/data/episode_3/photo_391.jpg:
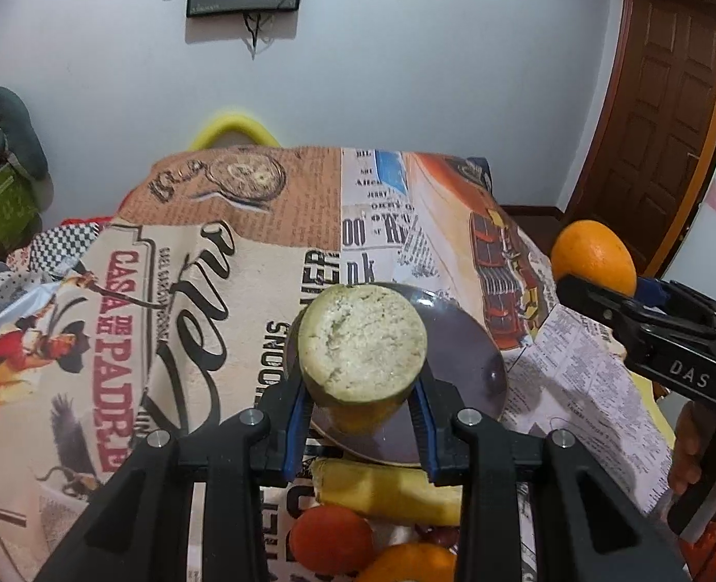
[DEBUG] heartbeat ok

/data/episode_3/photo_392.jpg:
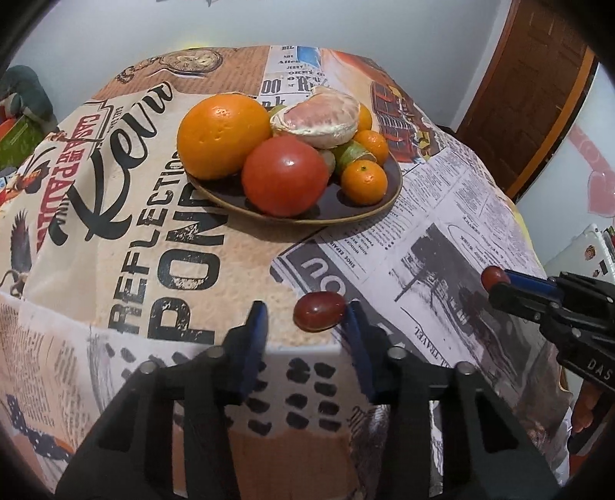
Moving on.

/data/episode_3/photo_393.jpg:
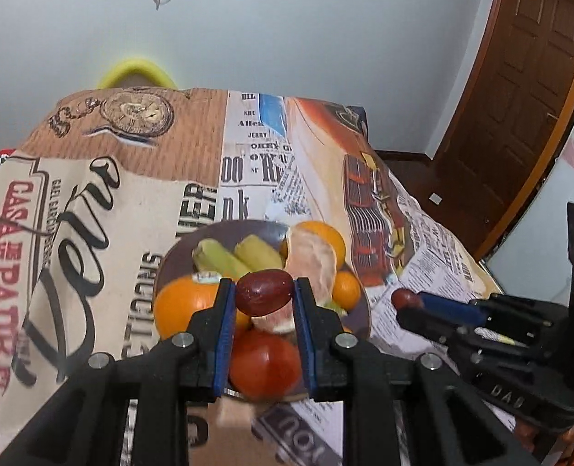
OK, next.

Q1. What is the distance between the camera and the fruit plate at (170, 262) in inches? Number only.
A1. 9.2

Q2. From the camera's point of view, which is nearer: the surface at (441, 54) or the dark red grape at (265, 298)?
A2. dark red grape at (265, 298)

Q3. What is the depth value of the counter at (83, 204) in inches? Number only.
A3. 9.3

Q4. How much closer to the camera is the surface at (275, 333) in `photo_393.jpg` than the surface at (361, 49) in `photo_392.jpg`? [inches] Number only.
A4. 32.5

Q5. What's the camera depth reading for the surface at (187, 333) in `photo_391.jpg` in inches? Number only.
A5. 9.8

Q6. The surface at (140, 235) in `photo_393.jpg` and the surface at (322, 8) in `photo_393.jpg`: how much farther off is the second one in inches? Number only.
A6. 29.1

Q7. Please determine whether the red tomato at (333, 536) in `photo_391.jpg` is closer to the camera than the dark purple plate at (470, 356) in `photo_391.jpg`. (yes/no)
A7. yes

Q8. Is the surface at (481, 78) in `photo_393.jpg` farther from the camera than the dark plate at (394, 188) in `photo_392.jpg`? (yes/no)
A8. yes

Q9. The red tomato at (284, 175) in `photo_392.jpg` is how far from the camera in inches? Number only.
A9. 4.7

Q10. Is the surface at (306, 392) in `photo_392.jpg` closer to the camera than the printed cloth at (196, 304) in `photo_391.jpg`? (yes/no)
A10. yes

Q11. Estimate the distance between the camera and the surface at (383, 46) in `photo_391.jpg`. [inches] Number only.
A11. 38.7

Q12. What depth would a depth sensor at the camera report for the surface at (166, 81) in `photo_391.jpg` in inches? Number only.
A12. 32.3

